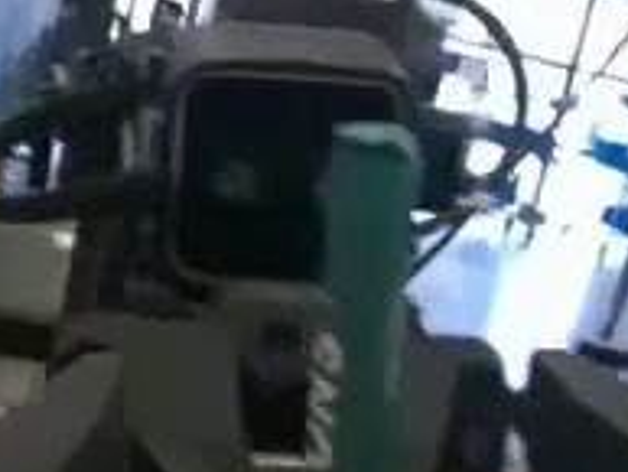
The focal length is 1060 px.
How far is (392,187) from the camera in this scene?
0.308ft

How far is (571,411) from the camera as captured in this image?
0.318 feet

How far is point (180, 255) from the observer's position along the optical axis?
0.213m

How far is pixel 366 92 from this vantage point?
0.211 m

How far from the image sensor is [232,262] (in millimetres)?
216

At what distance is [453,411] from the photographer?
0.199 metres

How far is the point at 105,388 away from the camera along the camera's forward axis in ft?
0.309

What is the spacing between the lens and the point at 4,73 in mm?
1091

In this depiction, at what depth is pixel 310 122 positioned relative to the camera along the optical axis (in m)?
0.211
